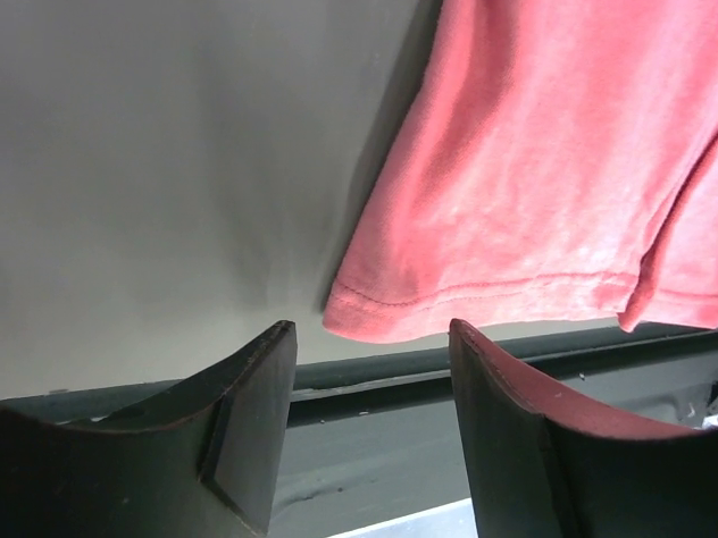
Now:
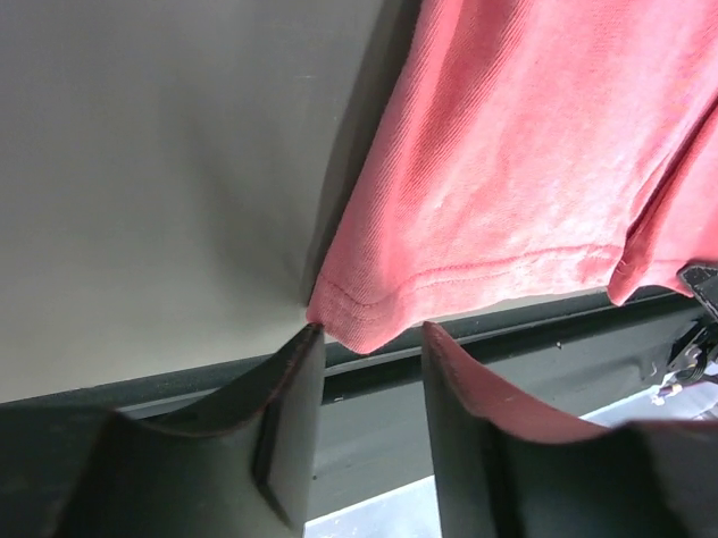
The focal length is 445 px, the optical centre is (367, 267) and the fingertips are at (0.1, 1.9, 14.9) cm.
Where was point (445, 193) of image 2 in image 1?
[458, 213]
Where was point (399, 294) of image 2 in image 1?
[418, 305]
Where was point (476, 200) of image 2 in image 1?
[488, 221]
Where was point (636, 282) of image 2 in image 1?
[643, 308]
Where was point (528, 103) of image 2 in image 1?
[532, 138]
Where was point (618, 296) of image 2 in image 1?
[627, 322]
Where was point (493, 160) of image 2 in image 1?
[502, 187]
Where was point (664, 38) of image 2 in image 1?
[656, 83]
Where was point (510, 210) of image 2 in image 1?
[522, 233]
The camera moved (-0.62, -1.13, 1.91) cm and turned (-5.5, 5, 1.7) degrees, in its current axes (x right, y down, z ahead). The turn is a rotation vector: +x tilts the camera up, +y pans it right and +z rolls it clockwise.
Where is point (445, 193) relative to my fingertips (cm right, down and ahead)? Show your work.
In image 1: (458, 213)
Lens distortion: small
With the camera's turn undone = (458, 213) rotated by (5.5, -5, -1.7) degrees = (417, 168)
Shift in x = 417 − 445 = -28 px
Pixels from centre = 417 − 367 = 50 px
Depth = (focal length × move right − pixels from centre × move ahead) ÷ shift = (445 × (-0.62) − 50 × 1.91) ÷ (-28) = (-275.9 − 95.5) ÷ (-28) = -371.4 ÷ (-28) = 13.3 cm
Right of the camera = (x − centre x) × depth ÷ focal length = (445 − 367) × 13.3 ÷ 445 = 2.3 cm
Down from the camera = (y − centre y) × depth ÷ focal length = (193 − 267) × 13.3 ÷ 445 = -2.2 cm
From the fingertips = (right, down, depth) − fingertips = (2.3, -2.2, 13.3) − (0.1, 1.9, 14.9) = (2.2, -4.1, -1.6) cm
Between the fingers? no
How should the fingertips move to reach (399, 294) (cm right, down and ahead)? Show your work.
In image 1: (418, 305)
Lens distortion: small
With the camera's turn undone = (418, 305) rotated by (5.5, -5, -1.7) degrees = (379, 261)
Shift in y = 261 − 294 = -33 px
Pixels from centre = 261 − 267 = -6 px
Depth = (focal length × move down − pixels from centre × move ahead) ÷ shift = (445 × (-1.13) − (-6) × 1.91) ÷ (-33) = (-502.85 − (-11.46)) ÷ (-33) = -491.39 ÷ (-33) = 14.9 cm
Right of the camera = (x − centre x) × depth ÷ focal length = (399 − 367) × 14.9 ÷ 445 = 1.1 cm
Down from the camera = (y − centre y) × depth ÷ focal length = (294 − 267) × 14.9 ÷ 445 = 0.9 cm
From the fingertips = (right, down, depth) − fingertips = (1.1, 0.9, 14.9) − (0.1, 1.9, 14.9) = (1.0, -1.0, 0.0) cm
Between the fingers? maybe
